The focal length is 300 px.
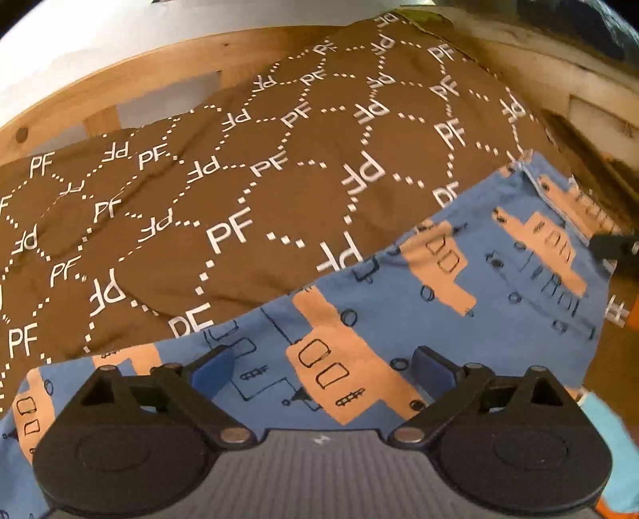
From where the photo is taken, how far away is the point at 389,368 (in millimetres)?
147

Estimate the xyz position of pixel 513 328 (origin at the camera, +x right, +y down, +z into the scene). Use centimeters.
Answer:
(11.7, 3.2, 15.4)

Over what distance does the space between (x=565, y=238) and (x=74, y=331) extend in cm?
37.0

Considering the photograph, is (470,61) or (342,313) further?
(470,61)

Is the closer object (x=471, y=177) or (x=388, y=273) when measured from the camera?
(x=388, y=273)

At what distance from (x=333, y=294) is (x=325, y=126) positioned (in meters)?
0.150

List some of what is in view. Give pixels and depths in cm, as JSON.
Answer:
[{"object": "brown PF-print blanket", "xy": [239, 199], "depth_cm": 19.5}]

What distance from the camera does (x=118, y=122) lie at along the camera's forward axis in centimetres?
25.8

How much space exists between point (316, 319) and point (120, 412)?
0.114m

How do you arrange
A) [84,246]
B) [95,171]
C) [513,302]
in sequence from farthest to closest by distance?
1. [95,171]
2. [84,246]
3. [513,302]

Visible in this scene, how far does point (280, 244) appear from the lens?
178 mm

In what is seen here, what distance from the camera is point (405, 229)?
18.8 centimetres

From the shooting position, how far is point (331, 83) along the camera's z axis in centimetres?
26.0

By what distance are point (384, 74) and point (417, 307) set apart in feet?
0.814

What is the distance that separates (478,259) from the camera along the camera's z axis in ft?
0.587

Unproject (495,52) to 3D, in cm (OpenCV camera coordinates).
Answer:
(27.5, -35.7, 31.1)

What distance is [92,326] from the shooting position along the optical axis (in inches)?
5.88

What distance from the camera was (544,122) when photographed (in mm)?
227
